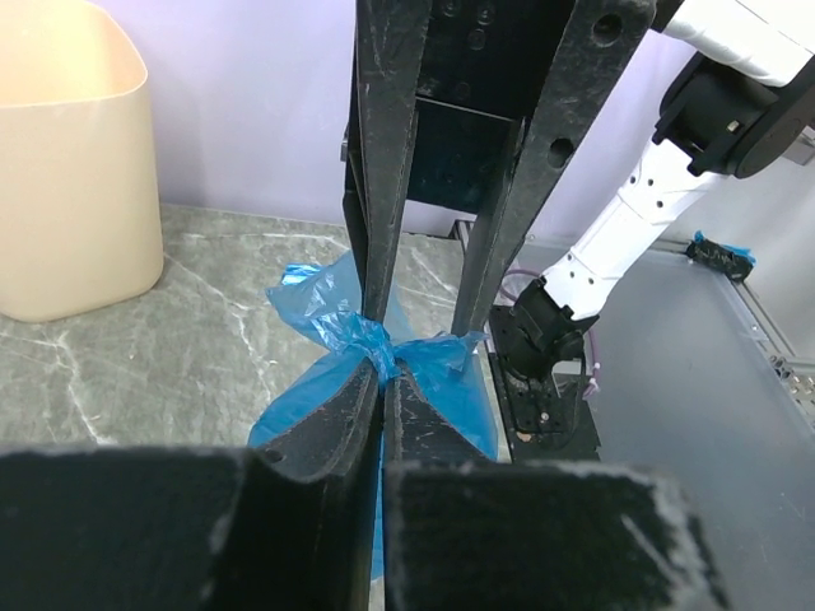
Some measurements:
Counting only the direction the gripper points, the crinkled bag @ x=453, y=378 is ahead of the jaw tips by 0.9 cm.
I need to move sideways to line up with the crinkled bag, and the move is 2.2 cm to the right.
